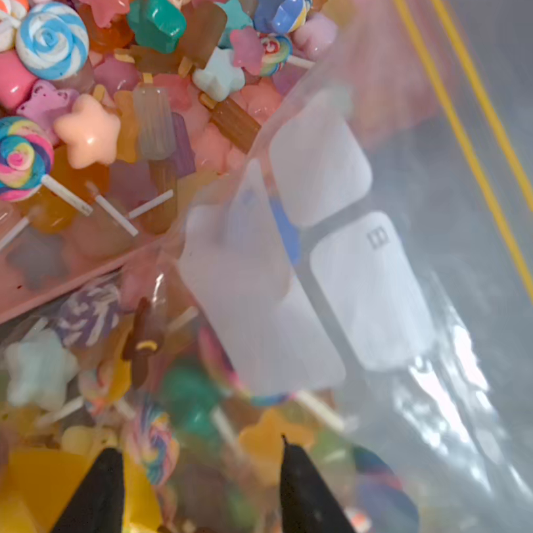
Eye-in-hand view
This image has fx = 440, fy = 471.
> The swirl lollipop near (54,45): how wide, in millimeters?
Maybe 26 mm.
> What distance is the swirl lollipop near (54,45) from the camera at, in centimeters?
Somewhere near 16.3 cm.
